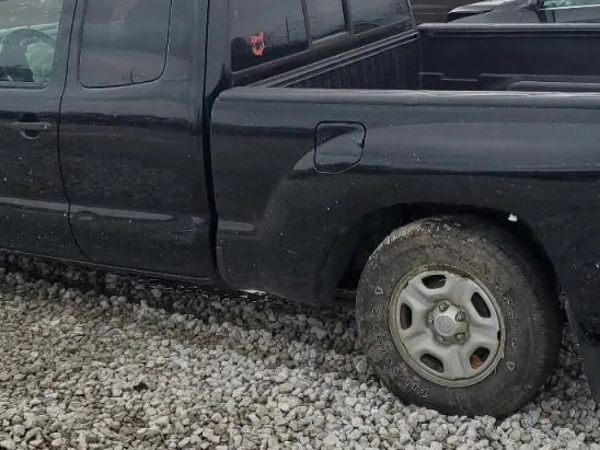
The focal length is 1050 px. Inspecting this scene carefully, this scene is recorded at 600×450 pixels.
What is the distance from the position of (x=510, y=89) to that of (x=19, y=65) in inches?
100

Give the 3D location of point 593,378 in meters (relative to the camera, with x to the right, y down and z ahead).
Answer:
(1.08, 0.56, 3.84)

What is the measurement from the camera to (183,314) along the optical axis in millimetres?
5222

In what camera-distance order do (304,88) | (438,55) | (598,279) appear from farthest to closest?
(438,55) > (304,88) > (598,279)

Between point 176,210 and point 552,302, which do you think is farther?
point 176,210

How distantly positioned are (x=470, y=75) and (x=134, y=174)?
87.0 inches

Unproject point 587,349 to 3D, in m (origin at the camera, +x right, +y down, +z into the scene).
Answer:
(1.05, 0.45, 3.81)

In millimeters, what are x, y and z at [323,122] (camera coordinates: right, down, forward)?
(91, -396, 4013)

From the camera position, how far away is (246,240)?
4356 mm

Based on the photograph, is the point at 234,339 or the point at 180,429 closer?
the point at 180,429

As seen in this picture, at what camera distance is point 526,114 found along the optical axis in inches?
143

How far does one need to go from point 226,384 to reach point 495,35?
2530 millimetres

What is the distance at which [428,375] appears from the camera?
410 cm

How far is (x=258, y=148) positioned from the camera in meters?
4.17

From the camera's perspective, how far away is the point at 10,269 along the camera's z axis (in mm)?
5916

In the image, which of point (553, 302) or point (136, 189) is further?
point (136, 189)

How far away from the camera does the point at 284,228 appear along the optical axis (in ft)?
13.9

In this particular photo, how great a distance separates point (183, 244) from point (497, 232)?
141cm

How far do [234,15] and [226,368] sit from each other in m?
1.52

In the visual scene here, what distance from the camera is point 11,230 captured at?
5.12m

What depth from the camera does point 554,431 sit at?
3.96m

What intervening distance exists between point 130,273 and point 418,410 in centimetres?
155

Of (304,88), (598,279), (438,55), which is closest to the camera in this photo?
(598,279)
